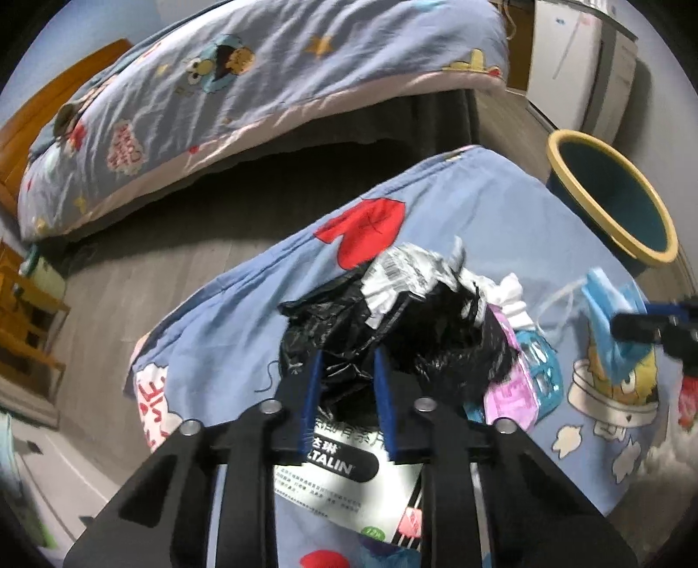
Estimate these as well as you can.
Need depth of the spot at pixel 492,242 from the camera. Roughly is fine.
0.23m.
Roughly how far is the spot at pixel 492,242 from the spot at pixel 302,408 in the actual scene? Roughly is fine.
0.22m.
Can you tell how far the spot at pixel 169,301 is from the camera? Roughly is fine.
0.55m.
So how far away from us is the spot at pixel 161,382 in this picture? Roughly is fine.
0.21m.
